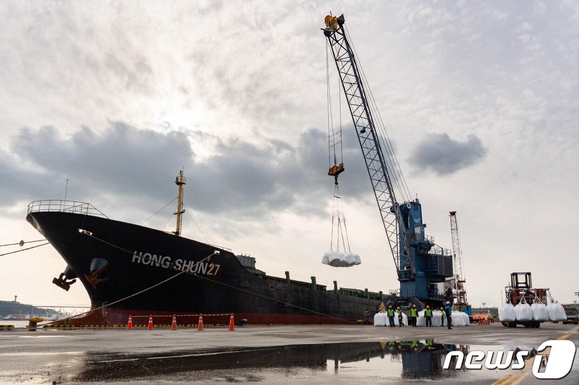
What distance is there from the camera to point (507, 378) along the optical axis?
6.55 metres

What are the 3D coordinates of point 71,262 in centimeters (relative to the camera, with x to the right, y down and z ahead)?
(-1358, 440, 2539)

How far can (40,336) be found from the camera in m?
15.6

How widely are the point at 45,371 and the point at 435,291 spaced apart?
46.9 metres

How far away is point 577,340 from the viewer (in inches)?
531

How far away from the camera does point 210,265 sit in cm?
2839

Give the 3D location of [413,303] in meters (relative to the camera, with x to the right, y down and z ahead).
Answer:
(11.52, 10.37, 37.91)

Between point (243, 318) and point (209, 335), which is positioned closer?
point (209, 335)

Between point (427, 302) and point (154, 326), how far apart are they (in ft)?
99.2

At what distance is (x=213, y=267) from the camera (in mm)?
28562

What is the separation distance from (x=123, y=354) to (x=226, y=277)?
20382 millimetres

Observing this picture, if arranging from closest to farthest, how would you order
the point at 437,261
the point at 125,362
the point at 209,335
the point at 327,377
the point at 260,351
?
the point at 327,377, the point at 125,362, the point at 260,351, the point at 209,335, the point at 437,261

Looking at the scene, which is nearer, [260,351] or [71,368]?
[71,368]

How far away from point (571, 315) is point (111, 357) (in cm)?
5660

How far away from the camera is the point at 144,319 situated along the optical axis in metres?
25.6

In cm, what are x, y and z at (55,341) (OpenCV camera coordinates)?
(-745, 473, 1297)

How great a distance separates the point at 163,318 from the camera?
26.6 metres

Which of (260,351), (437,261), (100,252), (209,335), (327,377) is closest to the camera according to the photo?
(327,377)

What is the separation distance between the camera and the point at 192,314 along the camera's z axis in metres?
27.6

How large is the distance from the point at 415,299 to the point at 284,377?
116 ft

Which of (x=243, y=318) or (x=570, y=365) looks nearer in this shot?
(x=570, y=365)

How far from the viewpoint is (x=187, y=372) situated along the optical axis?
6938mm

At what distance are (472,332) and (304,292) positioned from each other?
18.1 metres
